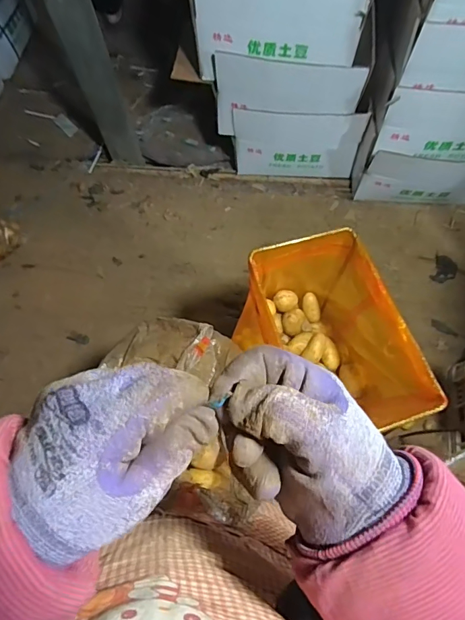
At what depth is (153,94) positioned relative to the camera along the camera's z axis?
1.57 metres

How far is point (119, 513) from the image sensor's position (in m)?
0.19

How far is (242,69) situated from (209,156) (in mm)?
373

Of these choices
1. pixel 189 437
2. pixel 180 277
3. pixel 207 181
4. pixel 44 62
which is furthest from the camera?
pixel 44 62

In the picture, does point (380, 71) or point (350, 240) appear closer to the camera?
point (350, 240)

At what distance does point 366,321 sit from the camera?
681 mm

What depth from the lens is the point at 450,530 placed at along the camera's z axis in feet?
0.63

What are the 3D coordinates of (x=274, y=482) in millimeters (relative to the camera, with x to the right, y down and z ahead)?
(22, 89, 216)

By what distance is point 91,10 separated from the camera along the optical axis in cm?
102.5

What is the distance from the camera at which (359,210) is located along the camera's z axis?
1.33 metres

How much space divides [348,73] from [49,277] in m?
1.02

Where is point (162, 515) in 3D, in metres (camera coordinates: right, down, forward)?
(-0.067, 0.197, 0.401)

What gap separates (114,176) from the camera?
145.0 centimetres

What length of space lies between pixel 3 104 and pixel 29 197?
478mm

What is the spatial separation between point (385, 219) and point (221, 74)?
0.64m

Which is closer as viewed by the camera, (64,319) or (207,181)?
(64,319)

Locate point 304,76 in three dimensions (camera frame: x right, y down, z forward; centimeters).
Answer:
(18.3, -59.1, 106.4)

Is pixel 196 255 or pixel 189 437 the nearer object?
pixel 189 437

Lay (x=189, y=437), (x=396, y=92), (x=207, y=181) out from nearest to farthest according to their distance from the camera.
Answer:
(x=189, y=437) → (x=396, y=92) → (x=207, y=181)

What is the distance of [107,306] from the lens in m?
1.27

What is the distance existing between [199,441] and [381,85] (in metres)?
1.14

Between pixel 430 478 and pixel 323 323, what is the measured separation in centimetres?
69.5

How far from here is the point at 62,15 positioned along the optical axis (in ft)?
3.26
